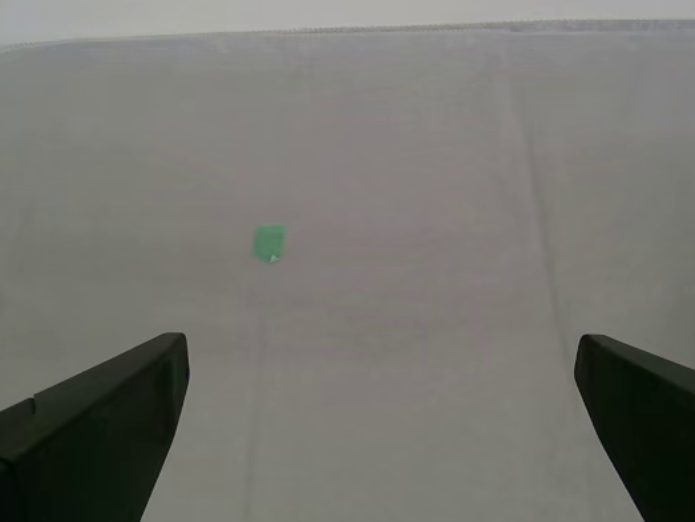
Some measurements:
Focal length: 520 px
What is the true 3D distance from pixel (52, 339) to pixel (222, 326)?

It comes to 0.102 meters.

Next: pixel (602, 432) or pixel (222, 326), which is closer to the camera?

Looks like pixel (602, 432).

What's the straight distance from pixel (138, 330) over to pixel (643, 226)?

My estimate is 0.316 meters.

Give the depth of pixel (643, 226) relative to the camera.

Estimated at 0.330 meters.

Now find how far pixel (376, 413) is from pixel (637, 312).

Just about 0.162 meters.

